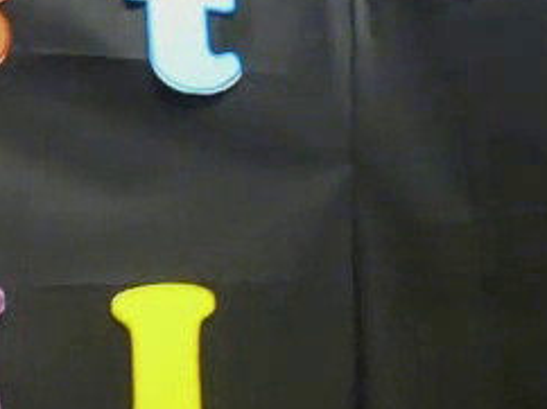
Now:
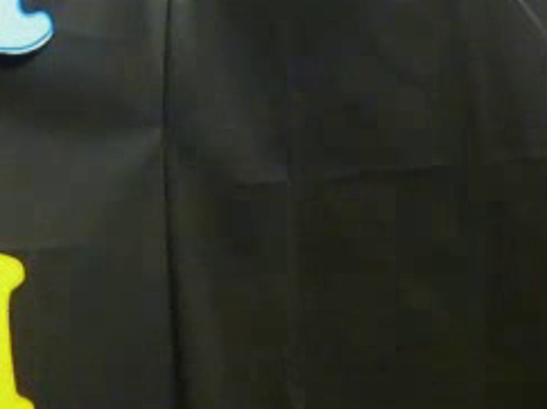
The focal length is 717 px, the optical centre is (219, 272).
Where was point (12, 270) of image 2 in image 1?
[204, 300]
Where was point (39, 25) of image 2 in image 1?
[228, 66]
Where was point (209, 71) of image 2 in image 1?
[397, 107]
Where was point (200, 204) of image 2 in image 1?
[389, 238]
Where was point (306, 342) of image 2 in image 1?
[487, 377]
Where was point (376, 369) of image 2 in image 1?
out of view
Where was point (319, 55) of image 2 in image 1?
[502, 93]
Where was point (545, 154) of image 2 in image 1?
out of view
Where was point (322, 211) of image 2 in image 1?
[506, 248]
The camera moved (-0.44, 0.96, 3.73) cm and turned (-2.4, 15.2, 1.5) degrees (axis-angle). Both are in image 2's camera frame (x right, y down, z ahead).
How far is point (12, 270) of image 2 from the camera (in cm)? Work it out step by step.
In image 1: (204, 300)
Lens distortion: too large to triangulate
Estimated depth ≈ 108.9 cm
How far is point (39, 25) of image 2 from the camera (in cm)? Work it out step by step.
In image 1: (228, 66)
Lens distortion: too large to triangulate
Estimated depth ≈ 108.6 cm
